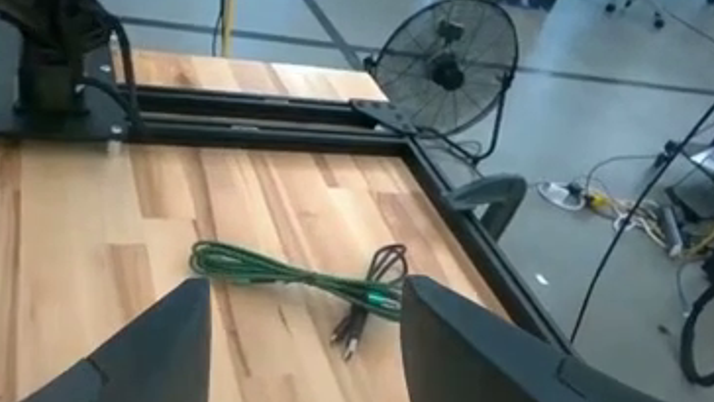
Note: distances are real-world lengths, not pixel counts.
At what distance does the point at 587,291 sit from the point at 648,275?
13.53 inches

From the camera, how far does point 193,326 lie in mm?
82

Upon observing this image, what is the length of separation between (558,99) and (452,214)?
3080mm

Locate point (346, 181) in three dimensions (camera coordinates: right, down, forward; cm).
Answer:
(-1.3, -1.9, 63.2)

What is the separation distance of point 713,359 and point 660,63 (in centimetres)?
288.8

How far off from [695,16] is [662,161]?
3267 millimetres

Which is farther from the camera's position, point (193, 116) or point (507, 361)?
point (193, 116)

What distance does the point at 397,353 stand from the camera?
1.581 feet

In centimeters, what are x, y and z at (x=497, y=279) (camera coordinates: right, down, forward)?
(11.9, 6.8, 58.2)

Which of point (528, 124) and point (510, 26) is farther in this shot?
point (528, 124)

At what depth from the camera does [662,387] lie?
198.1 cm

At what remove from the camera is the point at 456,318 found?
3.58 inches

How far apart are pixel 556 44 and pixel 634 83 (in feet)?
1.68

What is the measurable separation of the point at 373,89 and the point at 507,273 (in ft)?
1.00

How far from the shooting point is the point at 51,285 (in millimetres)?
409

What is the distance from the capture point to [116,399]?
6.1 centimetres

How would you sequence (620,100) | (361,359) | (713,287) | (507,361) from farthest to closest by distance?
(620,100), (713,287), (361,359), (507,361)

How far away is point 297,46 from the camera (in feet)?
9.90

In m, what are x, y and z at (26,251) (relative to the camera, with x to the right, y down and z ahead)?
(-0.234, 0.037, 0.422)

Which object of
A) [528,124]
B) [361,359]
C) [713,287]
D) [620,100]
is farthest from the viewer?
[620,100]

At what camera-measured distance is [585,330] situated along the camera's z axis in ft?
6.79

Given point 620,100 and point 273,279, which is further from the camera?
point 620,100

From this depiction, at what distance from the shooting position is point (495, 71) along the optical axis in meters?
2.52
